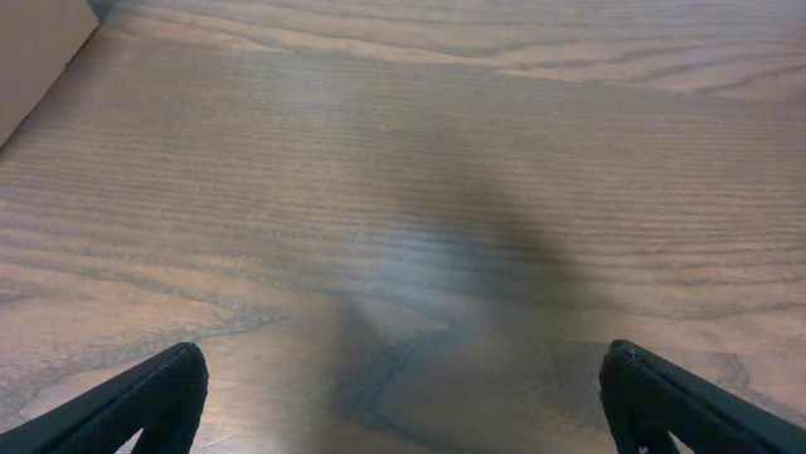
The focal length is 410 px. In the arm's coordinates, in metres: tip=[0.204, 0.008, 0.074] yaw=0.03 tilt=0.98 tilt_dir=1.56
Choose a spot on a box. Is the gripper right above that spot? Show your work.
Box: at (45, 25)
Spot straight below the gripper: (386, 419)
Offset right in the picture: about -0.199 m
Offset up in the picture: about 0.194 m
Picture right, in the arm's axes = (cos(yaw), sin(yaw)) = (cos(0.03), sin(0.03)) = (1.000, 0.030)
Picture up, in the arm's axes = (-sin(yaw), cos(yaw)) = (-0.030, 1.000)
Move = offset right * picture right + offset up * picture up = -0.199 * (1.000, 0.030) + 0.194 * (-0.030, 1.000) = (-0.205, 0.188) m
Target = tip + move = (0.204, 0.008) + (-0.205, 0.188) = (-0.001, 0.196) m
Length of the move = sqrt((-0.205)^2 + 0.188^2) = 0.278 m
Lined up (within 0.02 m)? 0.278 >= 0.02, so no
